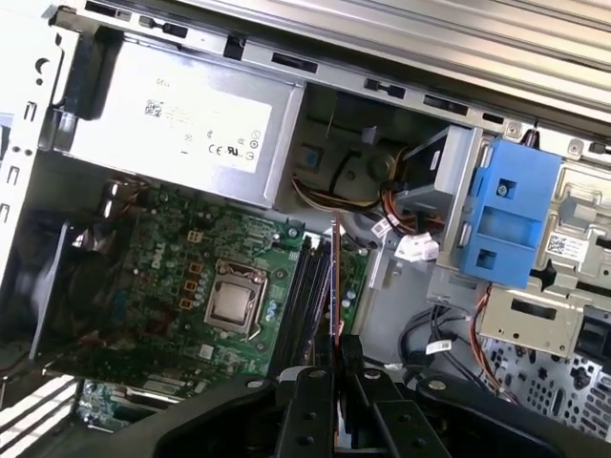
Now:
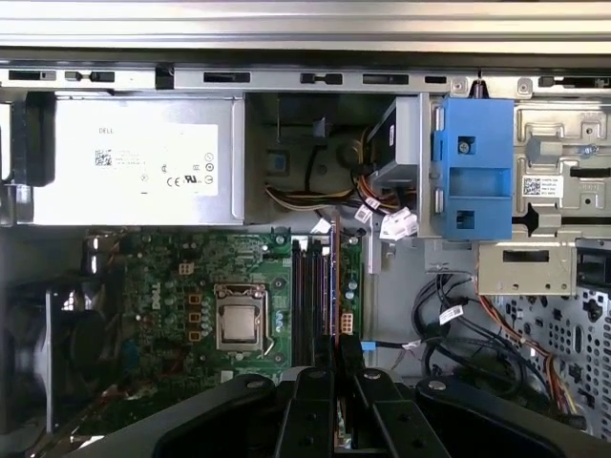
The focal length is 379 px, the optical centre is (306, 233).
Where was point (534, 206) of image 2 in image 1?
[553, 264]
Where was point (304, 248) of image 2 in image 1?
[314, 246]
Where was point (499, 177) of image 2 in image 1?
[528, 228]
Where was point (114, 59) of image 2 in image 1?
[191, 16]
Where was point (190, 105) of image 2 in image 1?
[251, 80]
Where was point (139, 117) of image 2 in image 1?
[199, 79]
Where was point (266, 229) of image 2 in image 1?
[282, 218]
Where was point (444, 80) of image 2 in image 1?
[501, 121]
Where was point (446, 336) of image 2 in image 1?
[428, 366]
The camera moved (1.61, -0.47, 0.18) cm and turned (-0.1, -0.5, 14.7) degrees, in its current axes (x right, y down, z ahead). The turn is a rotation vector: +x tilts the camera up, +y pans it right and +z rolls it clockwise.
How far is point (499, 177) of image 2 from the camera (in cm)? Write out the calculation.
Match in image 1: (528, 228)
Lens distortion: small
Without the rotation = (528, 228) rotated by (0.1, 0.5, -14.7) degrees = (524, 170)
Shift in x = 524 − 499 = 25 px
Pixels from centre = 524 − 306 = 218 px
Depth = (focal length × move right − pixels from centre × move ahead) / shift = (379 × 1.61 − 218 × 0.18) / 25 = (610.19 − 39.24) / 25 = 570.95 / 25 = 22.8 cm
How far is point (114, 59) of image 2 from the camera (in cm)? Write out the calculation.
Match in image 1: (191, 16)
Lens distortion: small
Without the rotation = (191, 16) rotated by (0.1, 0.5, -14.7) degrees = (143, 52)
Shift in x = 143 − 114 = 29 px
Pixels from centre = 143 − 306 = -163 px
Depth = (focal length × move right − pixels from centre × move ahead) / shift = (379 × 1.61 − (-163) × 0.18) / 29 = (610.19 − (-29.34)) / 29 = 639.53 / 29 = 22.1 cm
